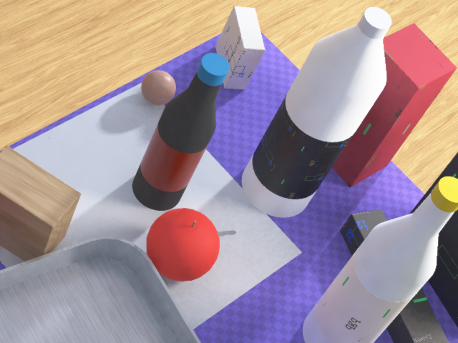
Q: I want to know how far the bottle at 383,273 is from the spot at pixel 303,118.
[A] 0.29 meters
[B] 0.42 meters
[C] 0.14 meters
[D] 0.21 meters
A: D
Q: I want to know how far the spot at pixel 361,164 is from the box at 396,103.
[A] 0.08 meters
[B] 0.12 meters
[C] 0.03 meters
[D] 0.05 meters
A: B
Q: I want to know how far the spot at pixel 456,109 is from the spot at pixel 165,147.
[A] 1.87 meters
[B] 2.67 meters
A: A
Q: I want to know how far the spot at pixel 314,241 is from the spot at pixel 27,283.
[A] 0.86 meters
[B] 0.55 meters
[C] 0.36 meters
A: C
